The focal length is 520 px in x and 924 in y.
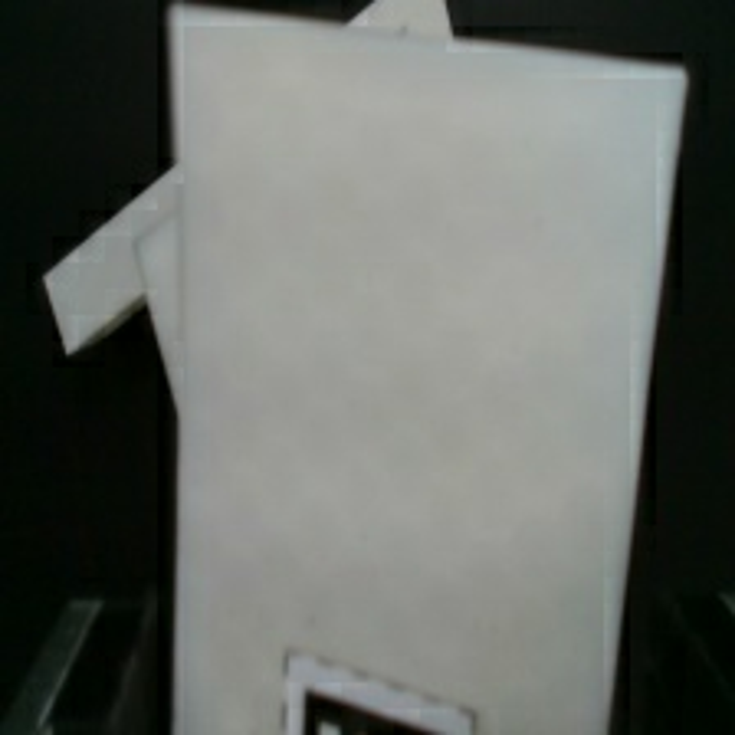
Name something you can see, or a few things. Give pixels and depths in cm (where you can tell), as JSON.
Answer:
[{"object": "tag", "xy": [356, 697]}, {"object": "wide white panel", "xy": [411, 362], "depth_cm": 7.2}]

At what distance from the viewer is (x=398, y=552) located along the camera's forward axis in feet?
0.246

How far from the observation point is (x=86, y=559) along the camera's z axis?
0.254 metres

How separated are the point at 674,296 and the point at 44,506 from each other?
29.8 cm

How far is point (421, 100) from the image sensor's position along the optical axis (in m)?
0.069

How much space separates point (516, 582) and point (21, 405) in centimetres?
25.7

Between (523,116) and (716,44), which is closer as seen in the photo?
(523,116)

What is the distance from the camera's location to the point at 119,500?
250mm

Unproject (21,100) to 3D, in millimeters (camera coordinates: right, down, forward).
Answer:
(-159, -67, 234)

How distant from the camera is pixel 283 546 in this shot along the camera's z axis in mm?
77

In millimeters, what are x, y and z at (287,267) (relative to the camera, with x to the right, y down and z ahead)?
(-12, -7, 72)

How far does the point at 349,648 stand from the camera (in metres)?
0.077

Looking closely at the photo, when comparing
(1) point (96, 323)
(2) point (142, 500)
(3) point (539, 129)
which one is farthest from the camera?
(2) point (142, 500)

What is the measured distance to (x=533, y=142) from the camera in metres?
0.068

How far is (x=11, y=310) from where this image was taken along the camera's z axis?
0.244m

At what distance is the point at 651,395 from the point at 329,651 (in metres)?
0.204

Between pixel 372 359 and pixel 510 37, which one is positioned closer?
pixel 372 359

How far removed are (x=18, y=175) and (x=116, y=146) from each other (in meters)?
0.048
